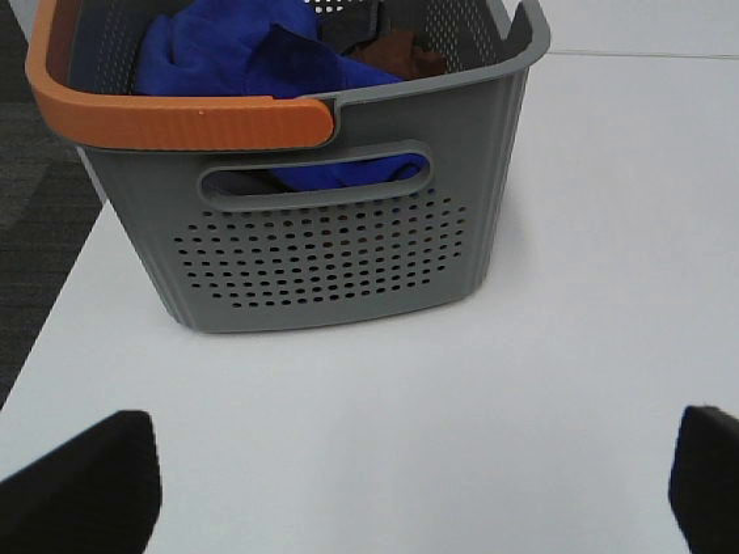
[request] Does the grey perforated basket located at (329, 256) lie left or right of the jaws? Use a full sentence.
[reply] To line up with the grey perforated basket located at (329, 256), the gripper must shift left.
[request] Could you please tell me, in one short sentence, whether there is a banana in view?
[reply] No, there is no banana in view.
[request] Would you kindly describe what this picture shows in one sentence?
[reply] A grey perforated plastic basket with an orange handle, holding blue, dark and brown cloth-like items, sits on a white surface, with two black gripper fingers visible at the lower edges of the view.
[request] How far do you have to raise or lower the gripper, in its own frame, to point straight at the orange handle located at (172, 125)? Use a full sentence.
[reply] In the gripper frame, the orange handle located at (172, 125)'s up/down displacement from the approach line is 4 cm up.
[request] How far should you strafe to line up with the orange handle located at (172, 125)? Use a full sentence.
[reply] The off-center distance of the orange handle located at (172, 125) from the gripper centerline is 11 cm to the left.
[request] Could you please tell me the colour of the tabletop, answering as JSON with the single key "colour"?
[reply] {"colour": "white"}
